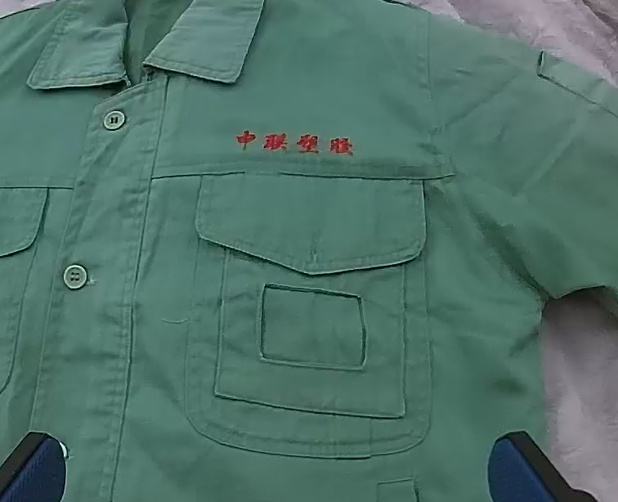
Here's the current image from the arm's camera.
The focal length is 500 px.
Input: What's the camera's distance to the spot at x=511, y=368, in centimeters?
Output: ~25.1 centimeters.
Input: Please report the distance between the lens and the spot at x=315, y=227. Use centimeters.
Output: ~28.6 centimeters.
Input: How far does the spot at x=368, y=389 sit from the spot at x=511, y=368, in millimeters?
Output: ~80 millimeters.
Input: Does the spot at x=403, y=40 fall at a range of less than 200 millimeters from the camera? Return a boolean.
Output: False
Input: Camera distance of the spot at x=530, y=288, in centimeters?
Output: ~26.4 centimeters.
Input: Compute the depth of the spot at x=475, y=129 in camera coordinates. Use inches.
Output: ~12.1 inches.
